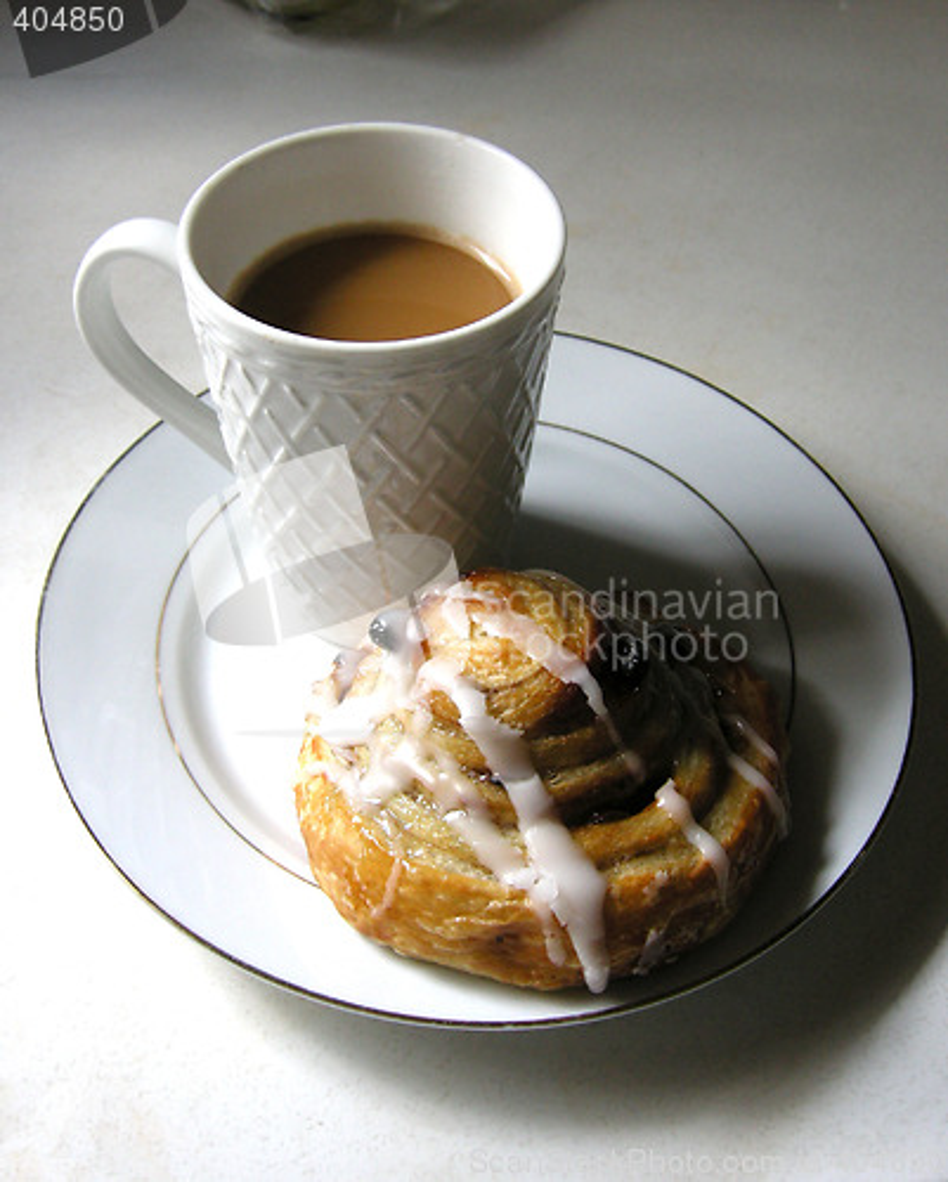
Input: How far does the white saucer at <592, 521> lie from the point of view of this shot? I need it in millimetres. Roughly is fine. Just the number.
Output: 497
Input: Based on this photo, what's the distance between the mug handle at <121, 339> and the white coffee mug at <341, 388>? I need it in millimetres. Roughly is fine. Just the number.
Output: 70
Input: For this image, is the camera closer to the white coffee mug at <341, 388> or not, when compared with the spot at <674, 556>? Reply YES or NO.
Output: YES
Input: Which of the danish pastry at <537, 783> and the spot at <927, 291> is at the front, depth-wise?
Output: danish pastry at <537, 783>
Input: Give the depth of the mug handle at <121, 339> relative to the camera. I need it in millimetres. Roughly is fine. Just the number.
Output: 457
